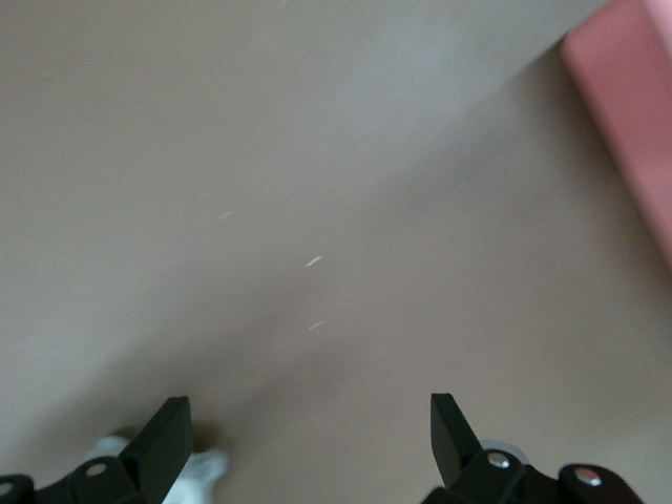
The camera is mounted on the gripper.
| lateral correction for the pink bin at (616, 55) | right |
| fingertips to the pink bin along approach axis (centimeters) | 15.6 |
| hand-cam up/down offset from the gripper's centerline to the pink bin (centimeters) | up: 19.0 |
